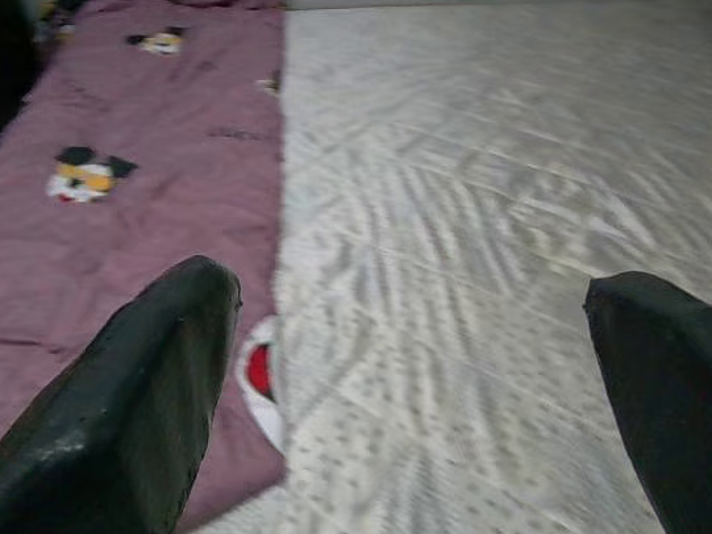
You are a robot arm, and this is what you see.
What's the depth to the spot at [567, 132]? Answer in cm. 87.7
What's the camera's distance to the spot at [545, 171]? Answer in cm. 78.9
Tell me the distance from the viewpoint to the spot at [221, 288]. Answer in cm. 9.3
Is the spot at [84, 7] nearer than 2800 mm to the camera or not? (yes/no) Yes
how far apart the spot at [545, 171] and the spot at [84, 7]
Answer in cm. 104.9
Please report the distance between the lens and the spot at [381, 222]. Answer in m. 0.702
